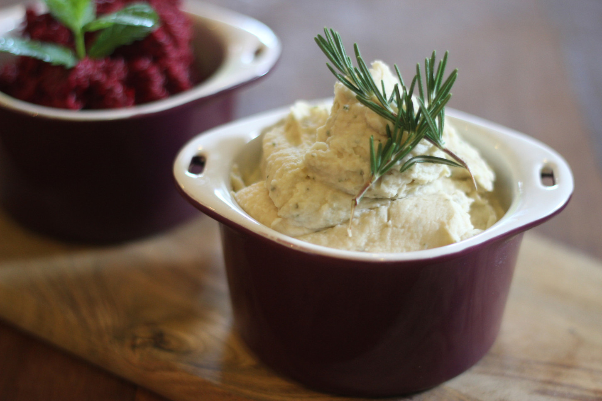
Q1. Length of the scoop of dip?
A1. I make the scoop of dip about 0.09 meters.

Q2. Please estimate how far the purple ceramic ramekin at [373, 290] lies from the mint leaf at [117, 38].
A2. Close to 0.17 meters.

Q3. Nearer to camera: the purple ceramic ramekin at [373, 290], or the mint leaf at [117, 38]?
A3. The purple ceramic ramekin, by the look of it.

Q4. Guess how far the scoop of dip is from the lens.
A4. About 0.26 meters.

